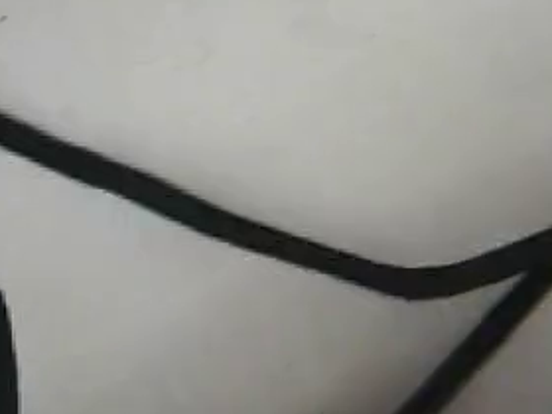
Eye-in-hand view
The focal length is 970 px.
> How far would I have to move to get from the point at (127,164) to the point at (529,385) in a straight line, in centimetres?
10.2 cm
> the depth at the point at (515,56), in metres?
0.216 m
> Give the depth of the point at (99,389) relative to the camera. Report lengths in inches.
8.7 in
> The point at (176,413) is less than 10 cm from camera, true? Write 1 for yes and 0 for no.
0
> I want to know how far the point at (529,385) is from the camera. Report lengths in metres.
0.215 m
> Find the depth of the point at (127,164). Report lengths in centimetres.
22.1 cm
